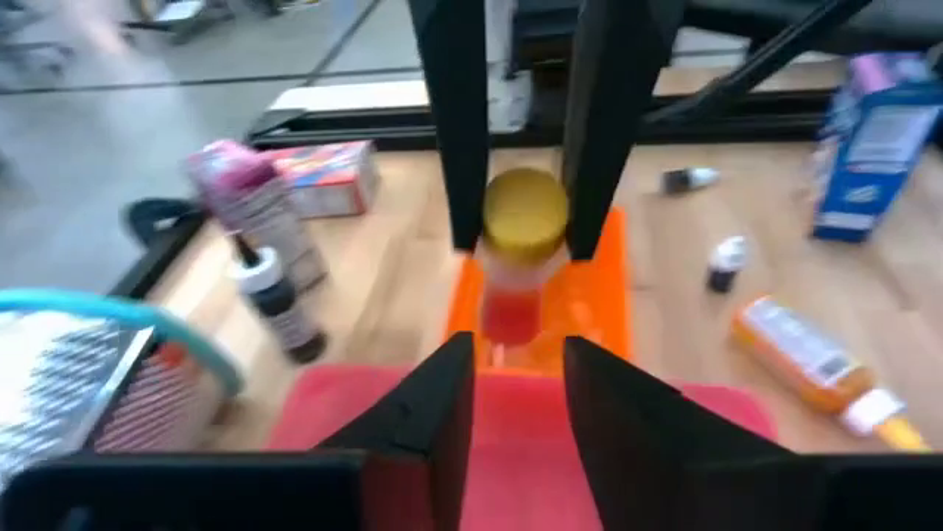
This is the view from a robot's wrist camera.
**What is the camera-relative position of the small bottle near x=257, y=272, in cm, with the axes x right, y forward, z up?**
(-13.9, 30.2, -0.1)

